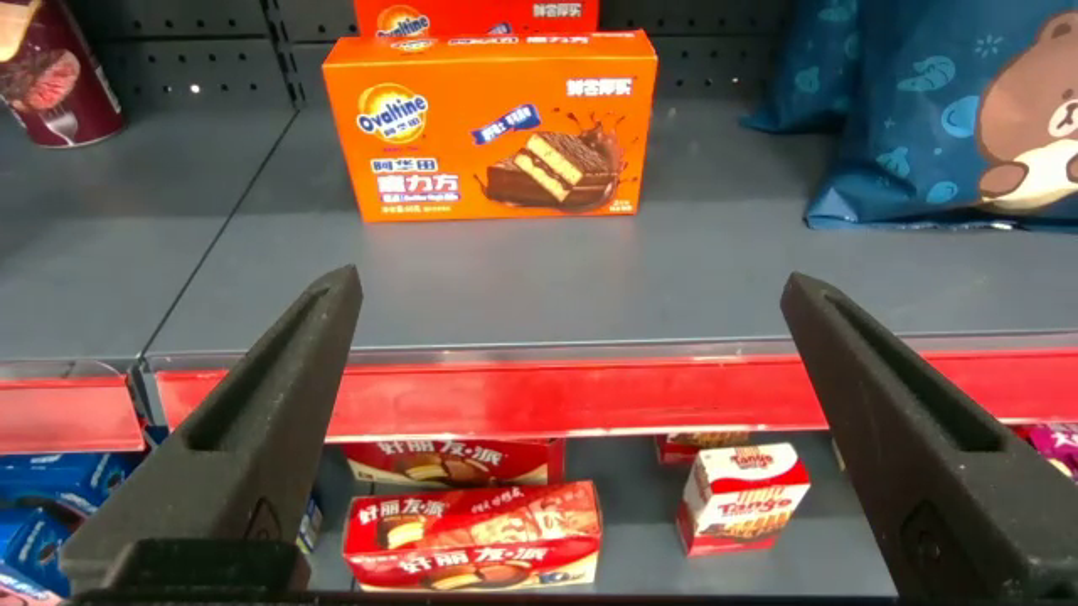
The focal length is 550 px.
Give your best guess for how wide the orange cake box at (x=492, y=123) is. 10.1 cm
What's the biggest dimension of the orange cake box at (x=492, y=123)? 17.1 cm
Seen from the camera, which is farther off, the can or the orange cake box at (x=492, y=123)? the can
